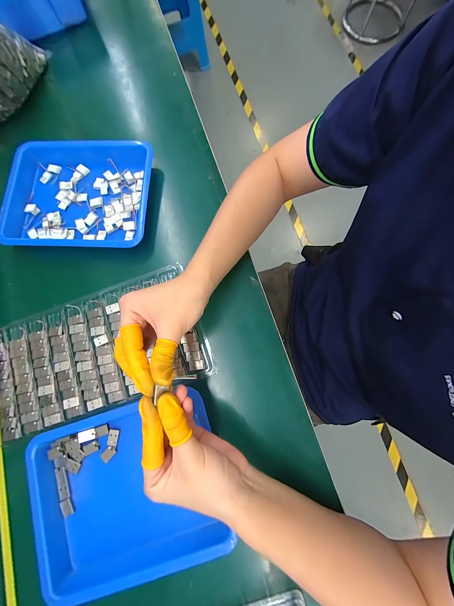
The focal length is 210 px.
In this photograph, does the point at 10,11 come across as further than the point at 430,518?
No

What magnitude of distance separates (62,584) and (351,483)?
1.21 m

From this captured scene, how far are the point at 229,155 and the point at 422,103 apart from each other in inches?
61.37

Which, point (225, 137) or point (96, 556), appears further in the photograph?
point (225, 137)

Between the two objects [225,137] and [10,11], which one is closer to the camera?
[10,11]

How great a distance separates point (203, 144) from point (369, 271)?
1.042ft

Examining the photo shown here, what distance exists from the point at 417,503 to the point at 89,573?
1308 mm

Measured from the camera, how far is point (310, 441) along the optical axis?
251mm

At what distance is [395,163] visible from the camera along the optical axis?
0.634ft

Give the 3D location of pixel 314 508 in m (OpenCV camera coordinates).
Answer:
(0.087, 0.207, 0.203)

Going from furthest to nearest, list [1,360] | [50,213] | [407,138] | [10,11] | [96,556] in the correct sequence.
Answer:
[10,11] → [50,213] → [1,360] → [96,556] → [407,138]

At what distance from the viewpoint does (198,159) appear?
346 mm

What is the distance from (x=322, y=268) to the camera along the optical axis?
0.40 m

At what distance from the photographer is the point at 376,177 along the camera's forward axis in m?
0.22

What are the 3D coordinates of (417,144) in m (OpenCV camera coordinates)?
(0.149, -0.125, 0.173)

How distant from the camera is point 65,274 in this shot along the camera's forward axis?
0.32 m

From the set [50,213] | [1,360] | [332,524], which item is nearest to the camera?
[332,524]

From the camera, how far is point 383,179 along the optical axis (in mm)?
209

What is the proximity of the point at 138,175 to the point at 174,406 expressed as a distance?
344mm

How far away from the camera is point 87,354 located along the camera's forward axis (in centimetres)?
27.2

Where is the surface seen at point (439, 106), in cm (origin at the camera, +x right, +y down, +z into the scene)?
(14.9, -13.7, 15.5)

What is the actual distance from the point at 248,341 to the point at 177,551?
0.24 meters

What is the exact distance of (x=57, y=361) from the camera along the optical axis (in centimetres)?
26.9
